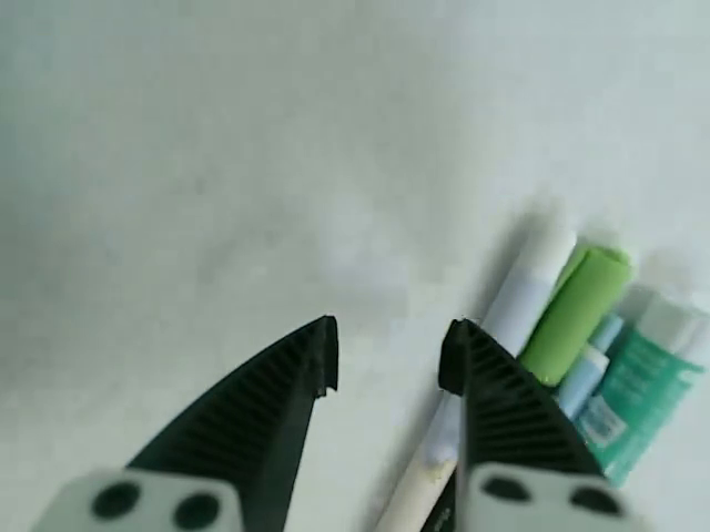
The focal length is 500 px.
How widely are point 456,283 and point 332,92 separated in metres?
0.07

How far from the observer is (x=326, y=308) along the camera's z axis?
0.533 feet

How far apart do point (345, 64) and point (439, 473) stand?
13.7 centimetres

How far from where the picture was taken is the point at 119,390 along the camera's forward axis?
0.549 feet

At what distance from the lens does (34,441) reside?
171 mm

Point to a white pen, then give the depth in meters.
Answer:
(521, 298), 0.158 meters

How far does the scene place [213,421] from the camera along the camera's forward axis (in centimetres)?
9.6

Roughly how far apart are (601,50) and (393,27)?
0.196 feet

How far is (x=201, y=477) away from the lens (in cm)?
8.3

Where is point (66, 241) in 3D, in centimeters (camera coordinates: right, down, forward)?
(-8.8, -0.8, 14.8)

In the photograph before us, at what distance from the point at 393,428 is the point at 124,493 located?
0.390ft

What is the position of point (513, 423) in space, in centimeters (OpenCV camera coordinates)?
(2.7, 2.9, 9.2)

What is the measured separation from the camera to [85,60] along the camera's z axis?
0.13m

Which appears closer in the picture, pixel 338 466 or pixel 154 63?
pixel 154 63

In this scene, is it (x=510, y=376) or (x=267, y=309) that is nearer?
(x=510, y=376)

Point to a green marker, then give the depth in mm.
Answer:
[582, 305], 161 mm

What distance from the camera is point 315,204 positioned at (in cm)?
15.0

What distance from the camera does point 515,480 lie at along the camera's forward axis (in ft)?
0.26

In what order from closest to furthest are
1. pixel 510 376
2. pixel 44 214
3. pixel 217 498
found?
pixel 217 498 → pixel 510 376 → pixel 44 214
